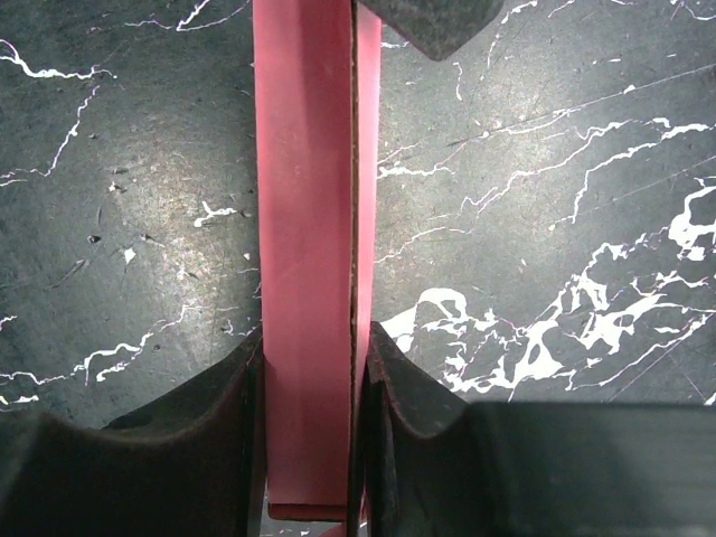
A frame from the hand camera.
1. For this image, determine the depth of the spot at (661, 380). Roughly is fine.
9 inches
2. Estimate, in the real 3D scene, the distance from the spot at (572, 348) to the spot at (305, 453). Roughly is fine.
6 inches
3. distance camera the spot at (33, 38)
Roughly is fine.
6 inches
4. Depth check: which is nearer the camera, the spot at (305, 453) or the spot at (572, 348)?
the spot at (305, 453)
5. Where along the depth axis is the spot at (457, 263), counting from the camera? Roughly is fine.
8 inches
